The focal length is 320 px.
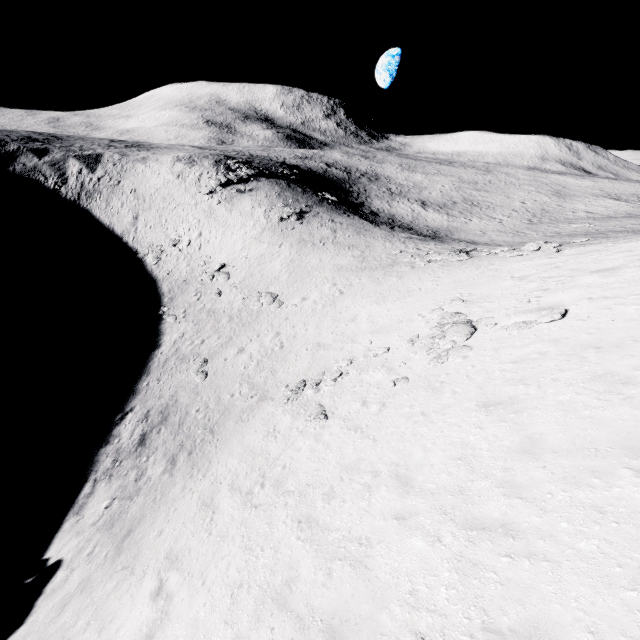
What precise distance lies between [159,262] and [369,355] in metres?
35.1

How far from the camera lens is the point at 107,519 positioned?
1355 cm

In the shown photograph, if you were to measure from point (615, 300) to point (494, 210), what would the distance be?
57.0 metres

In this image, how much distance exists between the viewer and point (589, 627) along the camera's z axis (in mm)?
4375

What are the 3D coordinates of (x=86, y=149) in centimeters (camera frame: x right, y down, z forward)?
(-3977, -2904, 5450)

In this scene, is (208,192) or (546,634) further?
(208,192)

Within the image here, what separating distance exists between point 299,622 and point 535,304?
14192 mm

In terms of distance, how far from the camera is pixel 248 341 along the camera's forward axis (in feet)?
90.8

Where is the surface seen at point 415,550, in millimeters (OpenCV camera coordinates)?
(2058, 4966, 6895)

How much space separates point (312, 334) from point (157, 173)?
4283cm

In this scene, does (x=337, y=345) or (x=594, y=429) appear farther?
(x=337, y=345)

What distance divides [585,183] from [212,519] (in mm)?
95314

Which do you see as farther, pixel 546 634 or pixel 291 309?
pixel 291 309

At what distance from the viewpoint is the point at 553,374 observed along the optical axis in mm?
9422

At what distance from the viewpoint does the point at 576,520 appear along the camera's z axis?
18.8 ft

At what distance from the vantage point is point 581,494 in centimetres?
606

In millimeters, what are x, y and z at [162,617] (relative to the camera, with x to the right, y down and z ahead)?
(-4214, 7960, 8562)

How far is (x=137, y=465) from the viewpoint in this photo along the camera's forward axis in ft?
55.1

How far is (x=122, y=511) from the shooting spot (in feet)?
45.2

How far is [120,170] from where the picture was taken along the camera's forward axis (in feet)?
164

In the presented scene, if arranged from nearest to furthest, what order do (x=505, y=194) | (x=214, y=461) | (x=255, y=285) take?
(x=214, y=461) → (x=255, y=285) → (x=505, y=194)

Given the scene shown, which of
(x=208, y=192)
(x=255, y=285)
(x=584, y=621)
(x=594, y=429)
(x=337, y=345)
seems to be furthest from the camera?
(x=208, y=192)

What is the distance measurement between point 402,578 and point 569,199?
78.1 meters
